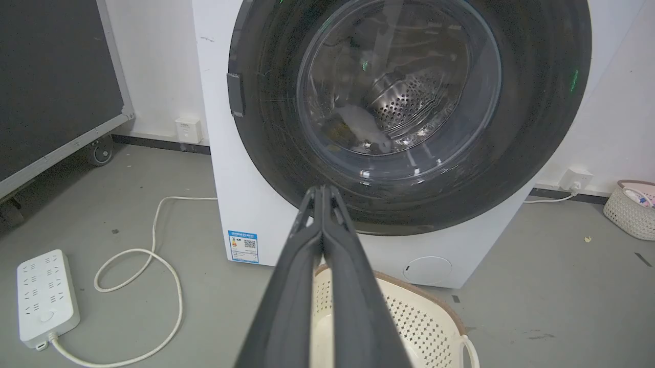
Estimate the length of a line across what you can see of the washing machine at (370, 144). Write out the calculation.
Real size ~ 56.1 cm
Endpoints: (210, 144), (559, 144)
Size in pixels = 559 - 210 = 349 px
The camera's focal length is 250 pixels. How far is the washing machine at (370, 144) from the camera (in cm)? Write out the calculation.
Distance from the camera = focal length * real size / size in pixels = 250 * 56.1 / 349 = 40.2 cm
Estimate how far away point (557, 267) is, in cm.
76.7
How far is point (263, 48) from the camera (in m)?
0.345
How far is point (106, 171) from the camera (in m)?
0.969
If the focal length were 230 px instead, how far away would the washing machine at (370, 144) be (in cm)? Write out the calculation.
Distance from the camera = focal length * real size / size in pixels = 230 * 56.1 / 349 = 37.0 cm
